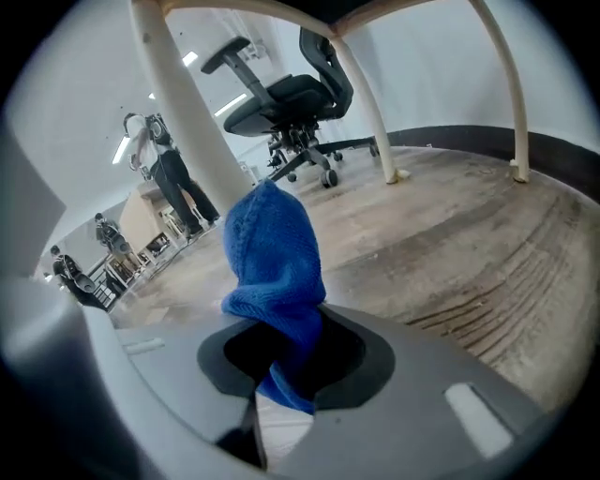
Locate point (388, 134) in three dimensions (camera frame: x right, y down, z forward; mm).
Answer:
(542, -621, 674)

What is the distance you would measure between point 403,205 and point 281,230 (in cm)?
24.1

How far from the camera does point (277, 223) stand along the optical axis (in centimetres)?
8.8

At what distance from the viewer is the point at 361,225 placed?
0.758ft

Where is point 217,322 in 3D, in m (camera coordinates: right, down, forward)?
(-0.045, 0.047, 0.065)

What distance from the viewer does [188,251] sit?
2.584 ft

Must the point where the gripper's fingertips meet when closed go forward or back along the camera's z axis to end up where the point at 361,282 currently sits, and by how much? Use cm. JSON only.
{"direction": "forward", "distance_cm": 4.0}

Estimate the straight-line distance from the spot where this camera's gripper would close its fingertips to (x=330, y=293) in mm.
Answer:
64

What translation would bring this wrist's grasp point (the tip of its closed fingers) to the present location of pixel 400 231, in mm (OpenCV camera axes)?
(150, -60, 70)

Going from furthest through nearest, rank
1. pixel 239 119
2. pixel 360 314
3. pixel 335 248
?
pixel 239 119 → pixel 335 248 → pixel 360 314

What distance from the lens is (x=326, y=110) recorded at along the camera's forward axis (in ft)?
1.699

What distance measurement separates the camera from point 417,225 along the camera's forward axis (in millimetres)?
168

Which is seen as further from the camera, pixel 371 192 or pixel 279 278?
pixel 371 192

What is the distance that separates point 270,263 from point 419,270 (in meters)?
0.148

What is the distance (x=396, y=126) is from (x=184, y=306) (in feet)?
3.768

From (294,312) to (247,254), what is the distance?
0.153 ft

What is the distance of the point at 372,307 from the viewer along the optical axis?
118mm

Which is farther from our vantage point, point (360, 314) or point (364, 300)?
point (364, 300)

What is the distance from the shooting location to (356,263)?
0.563ft

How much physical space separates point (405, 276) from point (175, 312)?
1.513 ft

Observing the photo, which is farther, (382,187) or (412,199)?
(382,187)

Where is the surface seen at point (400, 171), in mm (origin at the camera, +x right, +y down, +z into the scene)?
(252, -163, 294)

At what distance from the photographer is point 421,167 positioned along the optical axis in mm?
309

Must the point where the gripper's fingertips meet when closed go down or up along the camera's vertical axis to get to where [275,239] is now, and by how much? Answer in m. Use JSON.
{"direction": "up", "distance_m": 0.051}

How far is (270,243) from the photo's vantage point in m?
0.087

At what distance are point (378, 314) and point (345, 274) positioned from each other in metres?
0.064

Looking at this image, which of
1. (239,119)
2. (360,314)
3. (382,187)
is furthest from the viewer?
(239,119)
